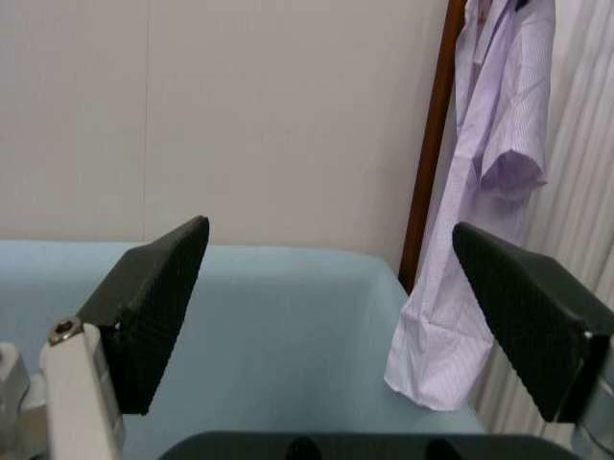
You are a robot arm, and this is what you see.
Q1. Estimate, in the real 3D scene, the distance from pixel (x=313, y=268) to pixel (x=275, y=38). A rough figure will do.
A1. 41 cm.

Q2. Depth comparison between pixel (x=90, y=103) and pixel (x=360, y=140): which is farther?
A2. Pixel (x=360, y=140).

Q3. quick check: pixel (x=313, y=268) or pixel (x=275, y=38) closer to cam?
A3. Pixel (x=275, y=38).

